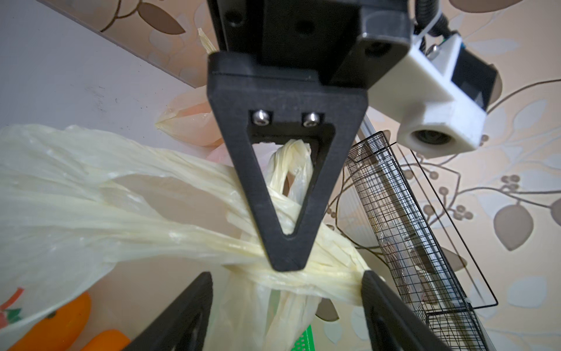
Check the distance from my fingertips to the orange at (53, 334).
roughly 12.4in
What's the horizontal offset of the white bag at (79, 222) from the tool tip in this view?
I'd say 3.6in left.
To get the white bag straight ahead of the gripper, up or down in its camera view?
It has to go up to point at the white bag.
